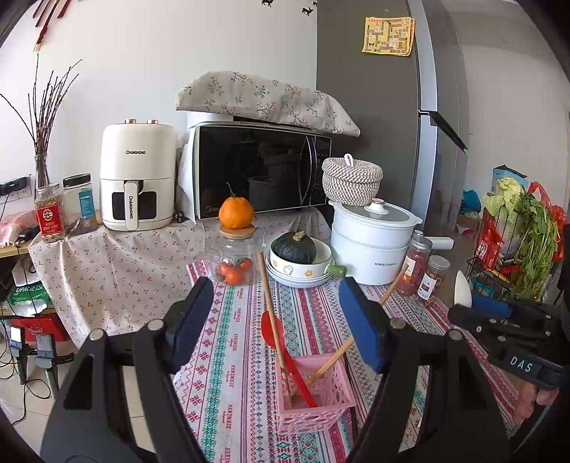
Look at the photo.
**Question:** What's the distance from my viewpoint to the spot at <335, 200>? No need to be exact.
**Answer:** 56 cm

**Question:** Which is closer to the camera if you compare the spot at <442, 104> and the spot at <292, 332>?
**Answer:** The spot at <292, 332>

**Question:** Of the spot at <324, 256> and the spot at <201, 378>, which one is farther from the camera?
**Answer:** The spot at <324, 256>

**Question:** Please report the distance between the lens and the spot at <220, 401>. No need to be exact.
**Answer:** 22 cm

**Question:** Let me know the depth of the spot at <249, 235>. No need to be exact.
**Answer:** 48 cm

